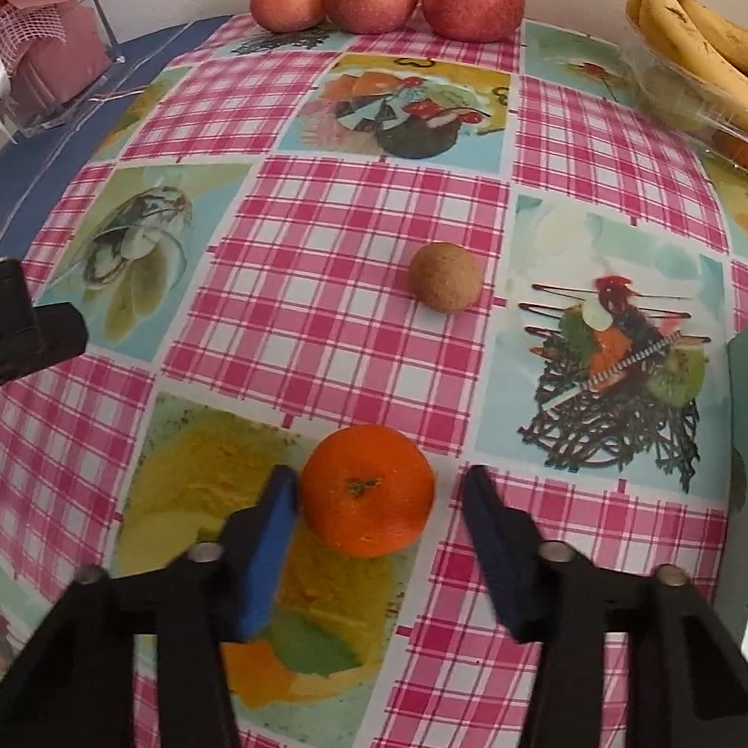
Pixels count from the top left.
**Question:** Not the length, the width: how wide is the orange at (364, 479)?
**Answer:** 3.7 centimeters.

**Question:** So how far away from us is the orange at (364, 479) in this picture?
**Answer:** 10.1 centimeters.

